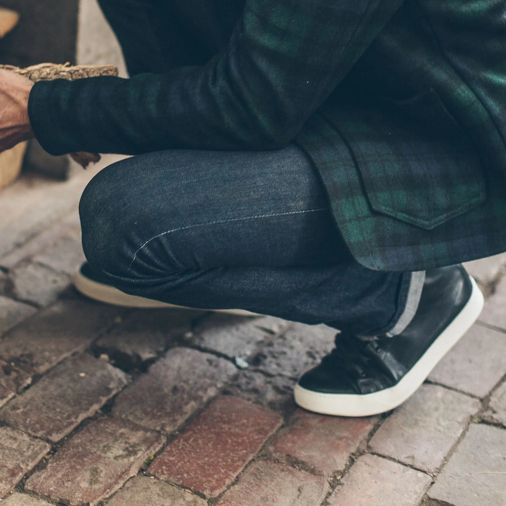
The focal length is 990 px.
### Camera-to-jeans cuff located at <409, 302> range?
Estimated at 1.35 m.

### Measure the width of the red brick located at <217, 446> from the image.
I'd say 0.09 m.

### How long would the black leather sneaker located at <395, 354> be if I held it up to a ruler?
0.28 m end to end.

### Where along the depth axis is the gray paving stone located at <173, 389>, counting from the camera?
Roughly 1.37 m from the viewpoint.

